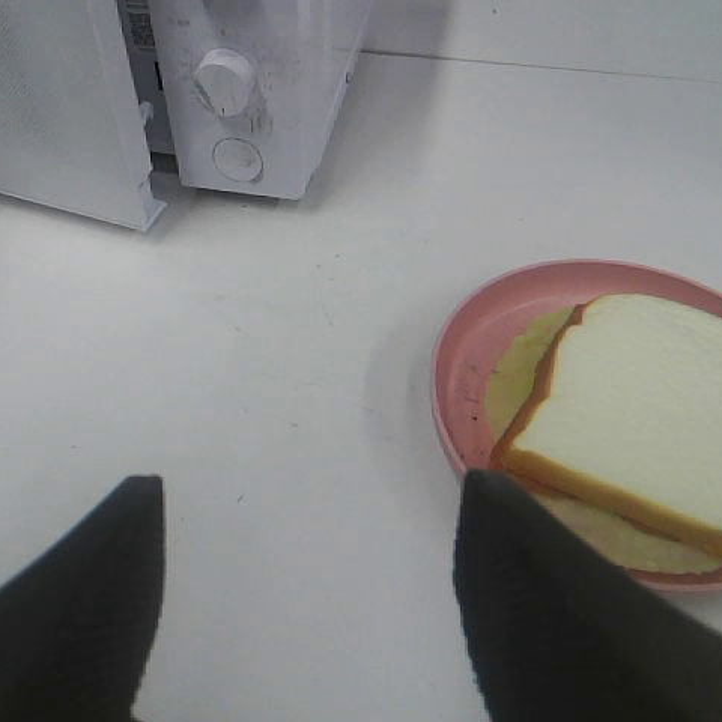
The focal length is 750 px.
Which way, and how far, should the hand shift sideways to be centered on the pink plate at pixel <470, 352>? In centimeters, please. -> Right: 10.2 centimeters
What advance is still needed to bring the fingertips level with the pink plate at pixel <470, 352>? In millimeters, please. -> 312 millimeters
